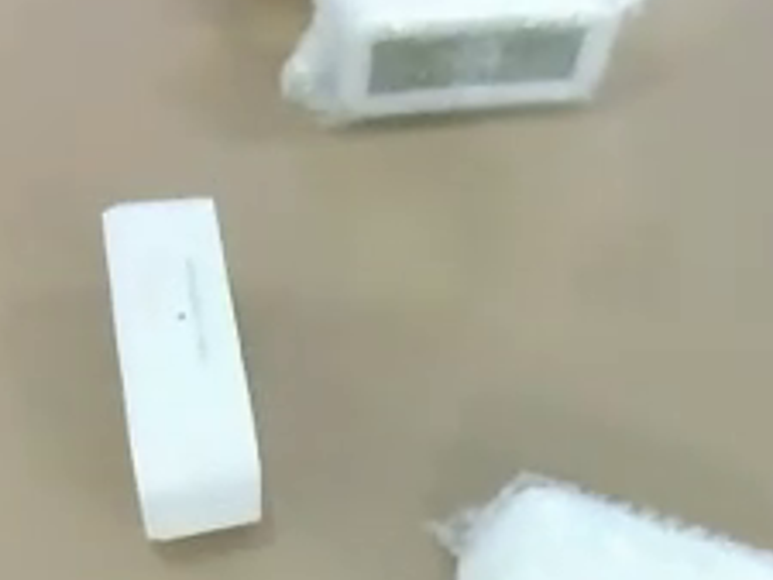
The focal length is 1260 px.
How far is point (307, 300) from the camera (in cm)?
57.7
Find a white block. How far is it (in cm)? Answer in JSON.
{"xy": [190, 410], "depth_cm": 46.4}
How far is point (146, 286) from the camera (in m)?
0.488
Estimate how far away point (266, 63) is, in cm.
64.6
